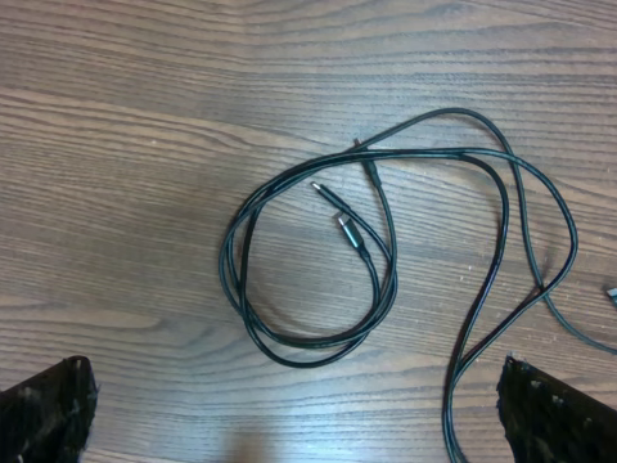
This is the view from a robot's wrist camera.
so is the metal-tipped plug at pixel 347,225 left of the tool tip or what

No.

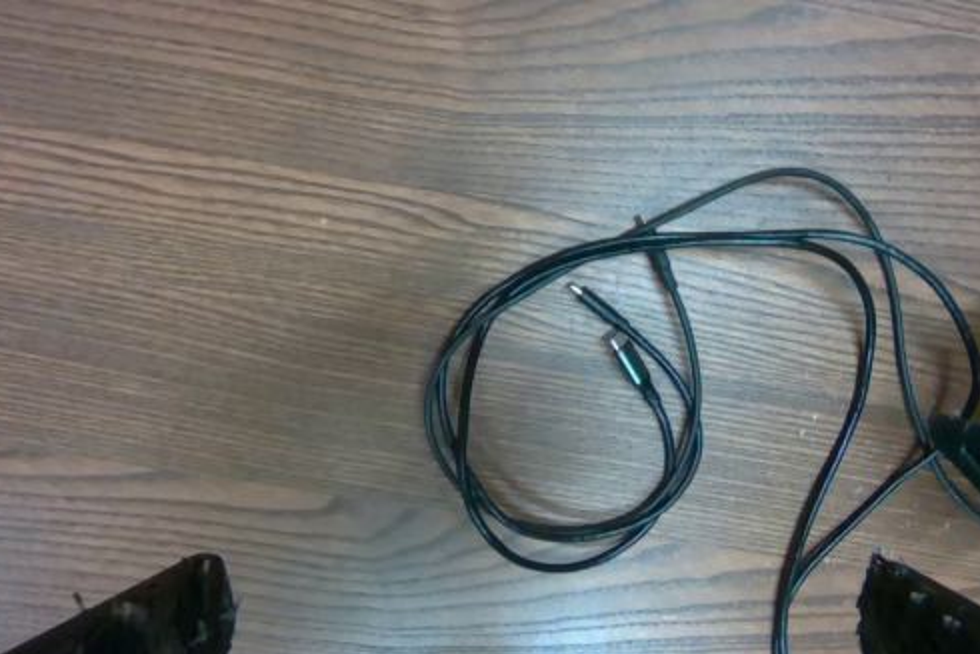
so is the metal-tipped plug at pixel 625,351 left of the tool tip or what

No.

